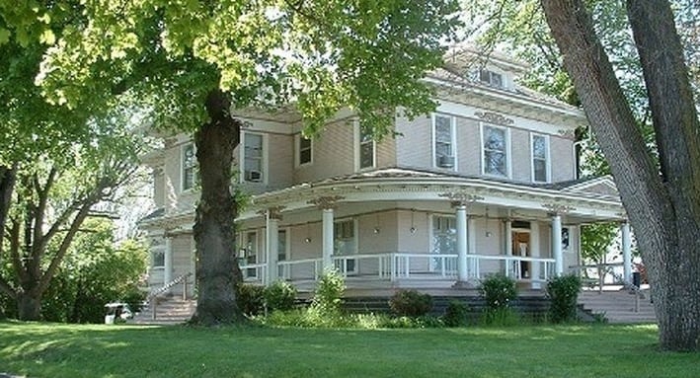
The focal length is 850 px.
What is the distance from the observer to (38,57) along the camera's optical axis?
17.3 m

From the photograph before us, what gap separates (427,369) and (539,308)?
15.9 metres

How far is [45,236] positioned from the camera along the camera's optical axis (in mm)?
34281

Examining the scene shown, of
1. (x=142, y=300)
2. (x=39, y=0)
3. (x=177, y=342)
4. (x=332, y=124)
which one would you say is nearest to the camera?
(x=39, y=0)

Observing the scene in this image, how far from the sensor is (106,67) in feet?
57.1

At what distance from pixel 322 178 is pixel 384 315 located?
788cm

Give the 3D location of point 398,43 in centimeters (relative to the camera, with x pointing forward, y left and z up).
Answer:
(1986, -113, 340)

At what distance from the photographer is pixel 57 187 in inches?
1543

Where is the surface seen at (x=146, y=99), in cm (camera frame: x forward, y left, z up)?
(2191, 526, 232)

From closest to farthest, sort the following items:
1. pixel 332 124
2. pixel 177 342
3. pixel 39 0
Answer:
pixel 39 0 < pixel 177 342 < pixel 332 124

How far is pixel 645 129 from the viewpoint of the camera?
1587 inches

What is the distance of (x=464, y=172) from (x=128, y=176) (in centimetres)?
1773

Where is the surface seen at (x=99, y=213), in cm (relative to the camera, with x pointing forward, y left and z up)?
(4350, 1288, -127)

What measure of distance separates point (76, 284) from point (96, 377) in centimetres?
2592

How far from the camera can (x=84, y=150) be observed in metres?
22.2

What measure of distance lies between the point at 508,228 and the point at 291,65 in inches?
546

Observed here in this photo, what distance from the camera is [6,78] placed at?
1745 cm

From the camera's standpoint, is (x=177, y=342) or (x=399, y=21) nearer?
(x=177, y=342)

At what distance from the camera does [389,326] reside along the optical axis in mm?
21938

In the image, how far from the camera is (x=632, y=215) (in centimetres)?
1227

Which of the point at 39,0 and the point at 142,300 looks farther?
the point at 142,300

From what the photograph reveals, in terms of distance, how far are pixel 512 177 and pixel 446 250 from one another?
4.08 meters
